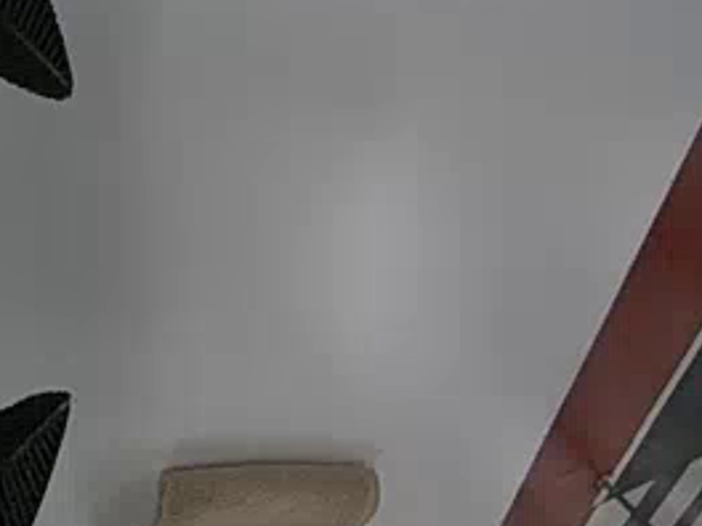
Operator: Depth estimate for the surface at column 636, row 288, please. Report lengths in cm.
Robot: 235 centimeters
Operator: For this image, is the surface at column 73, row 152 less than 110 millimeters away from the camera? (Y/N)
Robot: N
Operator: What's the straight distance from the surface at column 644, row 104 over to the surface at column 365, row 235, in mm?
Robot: 203 millimeters
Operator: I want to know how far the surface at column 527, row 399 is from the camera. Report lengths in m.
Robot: 0.52 meters
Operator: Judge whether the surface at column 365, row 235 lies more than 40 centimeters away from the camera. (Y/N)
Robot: N
